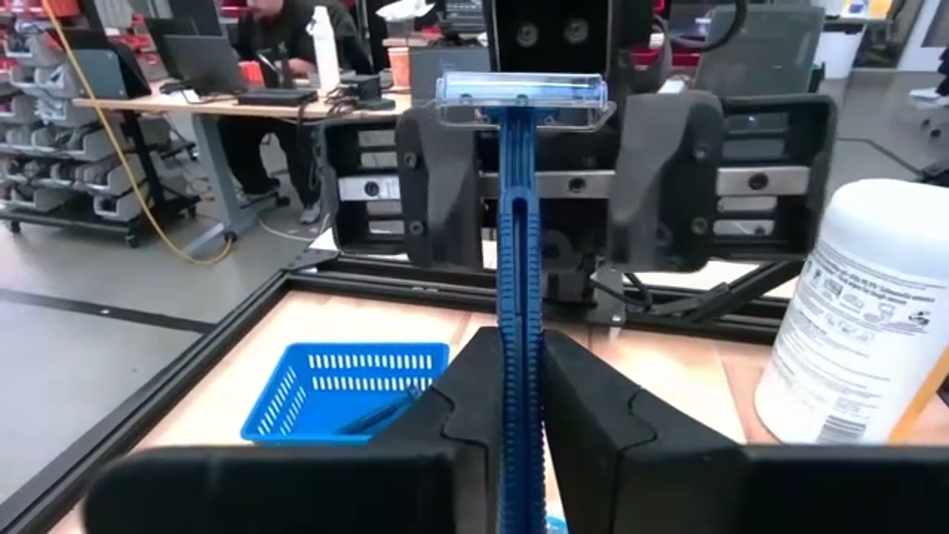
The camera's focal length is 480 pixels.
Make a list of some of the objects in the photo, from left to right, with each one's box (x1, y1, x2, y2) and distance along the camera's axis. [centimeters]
storage bin rack: [0, 0, 199, 248]; 244.3 cm
wooden desk: [52, 292, 949, 534]; 47.6 cm
wooden desk: [74, 85, 411, 119]; 197.4 cm
laptop: [144, 18, 199, 79]; 212.9 cm
laptop: [166, 36, 246, 95]; 206.7 cm
orange cup: [240, 61, 264, 85]; 212.5 cm
blue plastic basket: [242, 343, 449, 446]; 46.2 cm
white spray bottle: [307, 6, 340, 92]; 203.2 cm
orange cup: [388, 47, 409, 89]; 211.7 cm
laptop: [409, 47, 491, 105]; 196.6 cm
white wipes canister: [755, 179, 949, 444]; 33.9 cm

